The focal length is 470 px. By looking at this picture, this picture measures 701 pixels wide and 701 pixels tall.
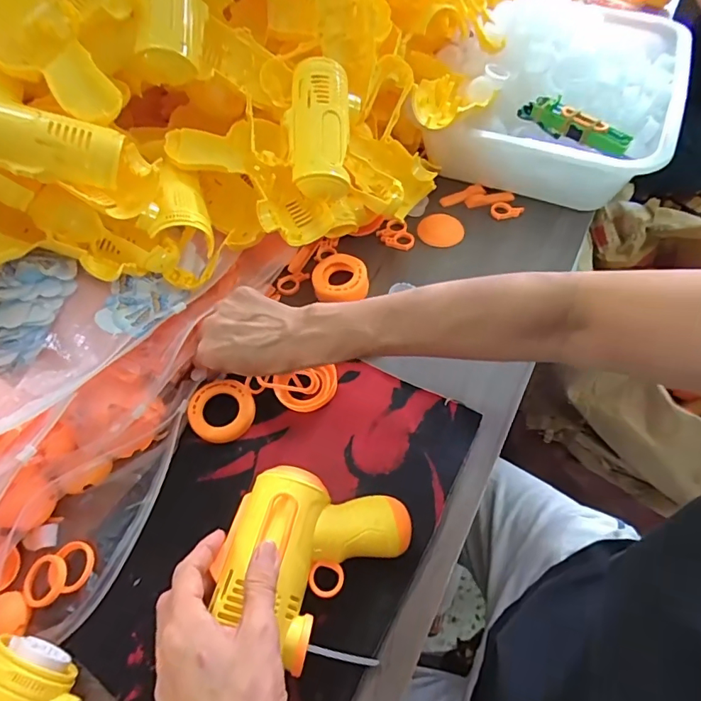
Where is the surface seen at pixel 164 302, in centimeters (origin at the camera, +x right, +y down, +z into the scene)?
(-17.0, -4.4, 43.1)

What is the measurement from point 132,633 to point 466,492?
0.269 metres

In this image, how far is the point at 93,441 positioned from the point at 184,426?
7.1 centimetres

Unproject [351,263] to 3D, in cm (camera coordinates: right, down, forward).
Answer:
(0.1, -9.3, 50.2)

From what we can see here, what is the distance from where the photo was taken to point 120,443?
1.303ft

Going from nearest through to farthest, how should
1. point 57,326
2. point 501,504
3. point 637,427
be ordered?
point 57,326
point 501,504
point 637,427

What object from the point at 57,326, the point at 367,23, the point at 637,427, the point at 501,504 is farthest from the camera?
the point at 637,427

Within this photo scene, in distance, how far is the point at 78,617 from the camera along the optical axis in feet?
1.099

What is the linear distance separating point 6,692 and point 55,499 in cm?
13.5

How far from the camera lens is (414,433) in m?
0.415

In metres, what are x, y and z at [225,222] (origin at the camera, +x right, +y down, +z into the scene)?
(-0.133, -0.136, 0.500)

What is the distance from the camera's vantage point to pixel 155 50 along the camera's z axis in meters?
0.407

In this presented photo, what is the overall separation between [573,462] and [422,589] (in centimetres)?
45.3

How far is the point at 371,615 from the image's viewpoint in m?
0.341

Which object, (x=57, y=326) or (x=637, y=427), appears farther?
(x=637, y=427)

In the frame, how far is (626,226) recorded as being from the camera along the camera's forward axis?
80.2 cm

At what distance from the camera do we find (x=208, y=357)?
39.0 centimetres

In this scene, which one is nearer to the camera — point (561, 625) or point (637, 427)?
point (561, 625)

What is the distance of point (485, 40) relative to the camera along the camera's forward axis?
1.816ft

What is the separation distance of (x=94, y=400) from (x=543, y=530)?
466 millimetres

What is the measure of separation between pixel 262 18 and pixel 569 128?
0.360 meters

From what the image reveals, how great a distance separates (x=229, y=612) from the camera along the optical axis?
0.957 feet

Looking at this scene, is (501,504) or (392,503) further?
(501,504)
